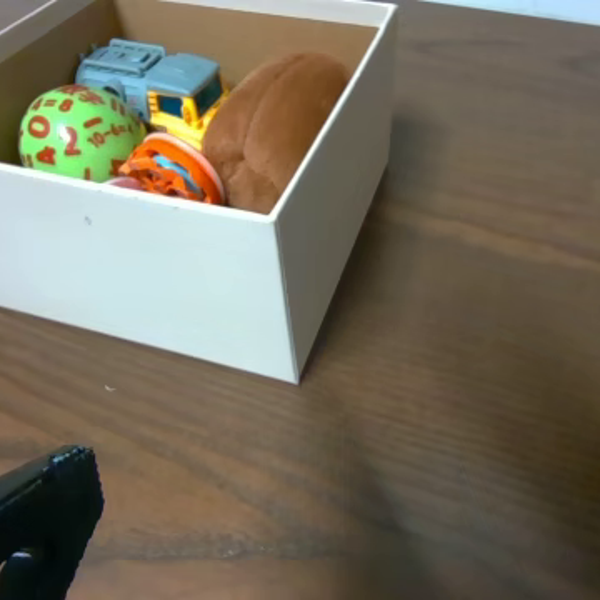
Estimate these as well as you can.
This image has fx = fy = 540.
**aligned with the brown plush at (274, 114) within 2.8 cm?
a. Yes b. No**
b

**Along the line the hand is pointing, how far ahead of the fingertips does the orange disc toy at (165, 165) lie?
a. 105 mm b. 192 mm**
b

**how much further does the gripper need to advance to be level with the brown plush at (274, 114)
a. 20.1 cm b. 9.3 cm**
a

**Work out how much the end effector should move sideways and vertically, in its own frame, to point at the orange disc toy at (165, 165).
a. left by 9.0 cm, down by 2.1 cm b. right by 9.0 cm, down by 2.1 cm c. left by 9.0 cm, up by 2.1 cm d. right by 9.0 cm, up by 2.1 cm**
c

